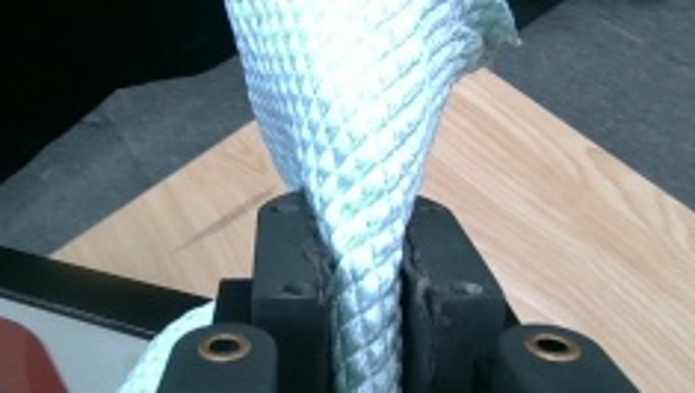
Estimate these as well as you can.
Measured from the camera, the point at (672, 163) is 121.3 cm away.
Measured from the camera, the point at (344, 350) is 8.5 cm away.
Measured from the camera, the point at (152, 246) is 49.3 cm away.
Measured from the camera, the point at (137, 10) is 123.4 cm away.
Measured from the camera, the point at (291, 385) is 7.6 cm away.
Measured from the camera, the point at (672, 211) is 43.5 cm away.
